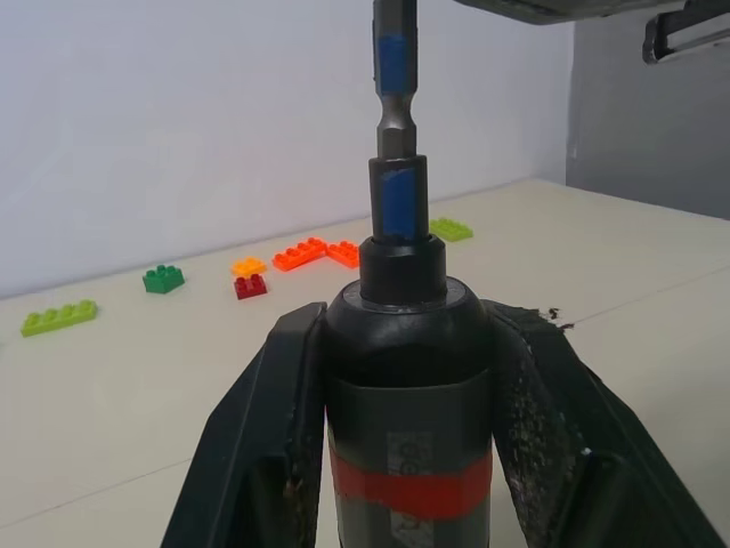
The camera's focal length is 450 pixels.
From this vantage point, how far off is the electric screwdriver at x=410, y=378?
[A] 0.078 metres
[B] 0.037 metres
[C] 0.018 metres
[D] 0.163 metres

[A]

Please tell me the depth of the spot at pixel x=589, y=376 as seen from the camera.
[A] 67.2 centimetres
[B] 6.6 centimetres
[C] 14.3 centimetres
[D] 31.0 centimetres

[B]

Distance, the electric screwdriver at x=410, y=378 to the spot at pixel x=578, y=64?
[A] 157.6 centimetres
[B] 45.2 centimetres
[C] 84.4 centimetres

[C]

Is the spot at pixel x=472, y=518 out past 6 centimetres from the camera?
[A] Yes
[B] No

[A]

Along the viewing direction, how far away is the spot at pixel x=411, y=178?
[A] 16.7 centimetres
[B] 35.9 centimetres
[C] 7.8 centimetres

[C]

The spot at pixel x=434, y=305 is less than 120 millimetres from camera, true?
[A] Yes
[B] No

[A]

